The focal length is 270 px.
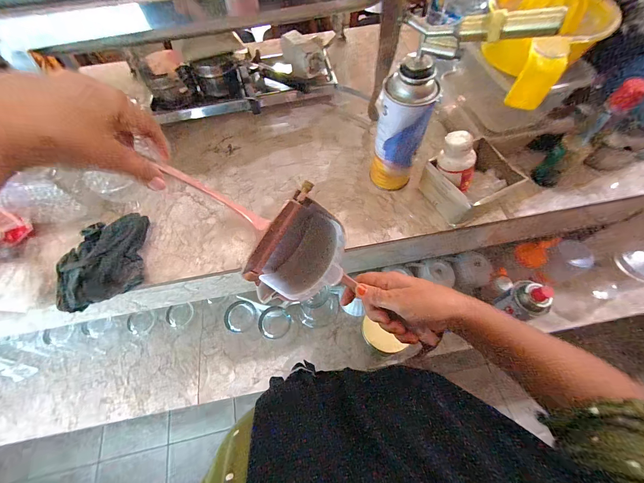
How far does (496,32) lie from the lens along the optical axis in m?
0.242

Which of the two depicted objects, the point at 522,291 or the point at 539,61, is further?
the point at 522,291

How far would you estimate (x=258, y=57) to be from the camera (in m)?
0.558

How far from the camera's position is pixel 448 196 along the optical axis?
38.8 centimetres

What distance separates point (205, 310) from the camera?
66.7 cm

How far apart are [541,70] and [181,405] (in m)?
0.801

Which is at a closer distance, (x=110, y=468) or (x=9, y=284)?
(x=9, y=284)

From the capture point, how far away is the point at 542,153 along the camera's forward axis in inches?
16.90

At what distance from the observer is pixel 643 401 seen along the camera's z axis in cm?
25.7

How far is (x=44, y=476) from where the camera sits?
3.430ft

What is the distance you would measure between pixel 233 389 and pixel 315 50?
0.703 metres

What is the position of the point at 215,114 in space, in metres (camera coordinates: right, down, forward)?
(-0.219, -0.262, 0.565)

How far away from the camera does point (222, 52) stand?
514mm

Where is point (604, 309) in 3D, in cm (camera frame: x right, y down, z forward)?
(65.6, 15.8, 63.7)

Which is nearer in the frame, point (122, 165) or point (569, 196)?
point (122, 165)

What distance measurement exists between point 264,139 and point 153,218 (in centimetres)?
23.7

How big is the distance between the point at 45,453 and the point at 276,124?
1.538 m

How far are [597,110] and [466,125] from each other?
0.500 feet

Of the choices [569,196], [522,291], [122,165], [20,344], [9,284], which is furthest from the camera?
[20,344]

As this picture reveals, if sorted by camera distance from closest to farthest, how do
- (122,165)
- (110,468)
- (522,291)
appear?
(122,165) < (522,291) < (110,468)

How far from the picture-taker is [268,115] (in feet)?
1.782

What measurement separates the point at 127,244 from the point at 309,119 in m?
0.376

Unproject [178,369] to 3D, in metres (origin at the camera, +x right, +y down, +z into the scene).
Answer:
(-0.321, 0.286, 0.612)
